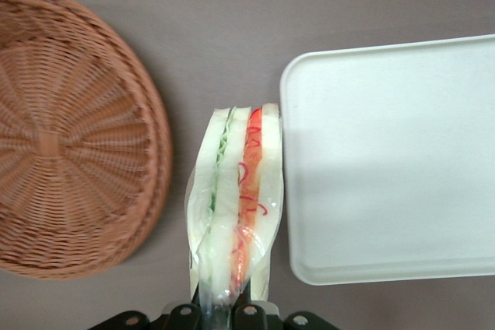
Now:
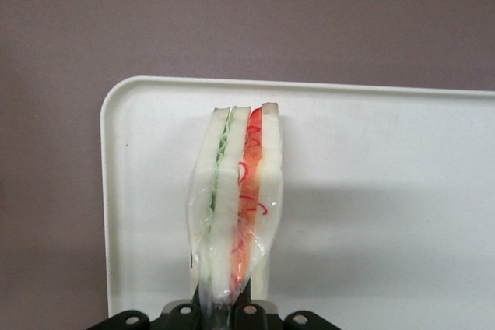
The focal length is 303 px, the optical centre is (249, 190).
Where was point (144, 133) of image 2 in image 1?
[307, 96]
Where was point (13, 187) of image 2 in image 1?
hidden
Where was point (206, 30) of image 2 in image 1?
[351, 11]
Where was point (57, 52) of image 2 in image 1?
[240, 43]
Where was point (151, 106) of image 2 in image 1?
[312, 74]
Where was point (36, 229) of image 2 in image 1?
hidden
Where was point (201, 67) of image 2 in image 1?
[348, 40]
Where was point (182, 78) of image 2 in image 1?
[337, 50]
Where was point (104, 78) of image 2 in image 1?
[275, 58]
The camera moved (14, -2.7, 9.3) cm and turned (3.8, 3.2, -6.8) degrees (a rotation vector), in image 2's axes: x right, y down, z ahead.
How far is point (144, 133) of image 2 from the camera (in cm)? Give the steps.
In image 1: (307, 96)
Lens distortion: small
Without the rotation = (307, 96) rotated by (-3.8, -3.2, 6.8) degrees = (298, 125)
Disparity in x = 298 - 144 = 154 px
Pixels from centre = 298 - 249 = 49 px
Depth = (focal length * move right - pixels from centre * move ahead) / disparity = (303 * 14 - 49 * 9.3) / 154 = (4242 - 455.7) / 154 = 3786.3 / 154 = 24.6 cm
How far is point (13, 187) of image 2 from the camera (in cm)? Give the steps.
In image 1: hidden, so can't triangulate
Depth by eye: about 25.3 cm
